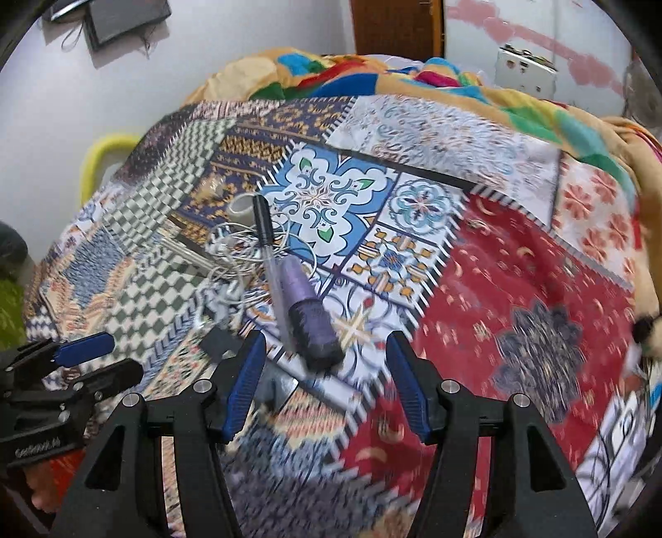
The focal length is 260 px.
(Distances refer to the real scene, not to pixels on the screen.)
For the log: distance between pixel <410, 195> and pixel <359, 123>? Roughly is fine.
5 inches
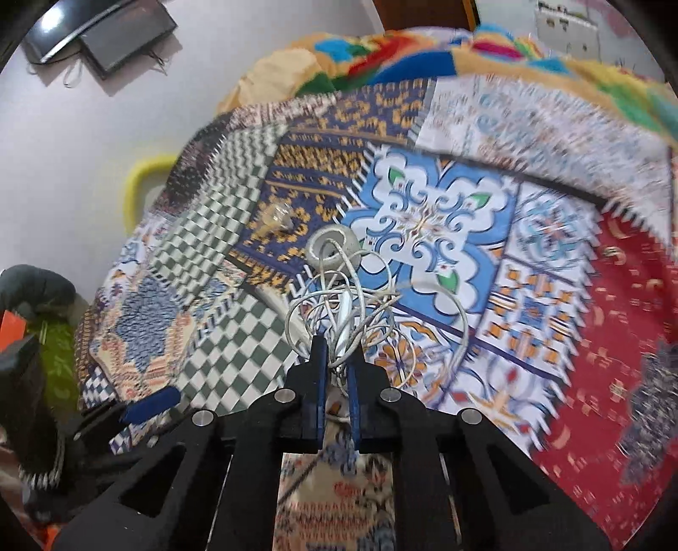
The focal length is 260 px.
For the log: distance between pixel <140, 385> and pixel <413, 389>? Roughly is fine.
12 inches
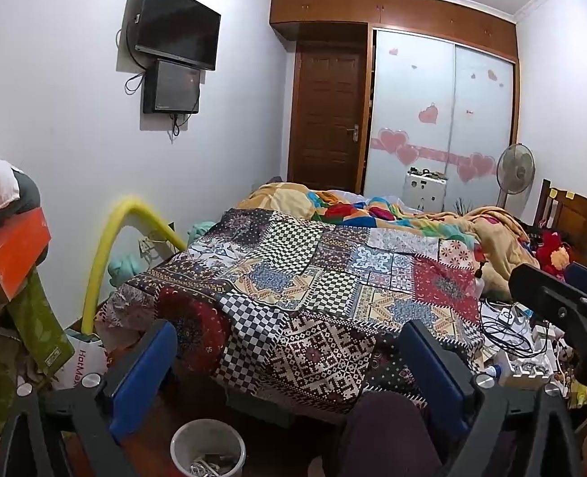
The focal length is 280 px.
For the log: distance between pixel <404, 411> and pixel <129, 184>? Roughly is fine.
56 inches
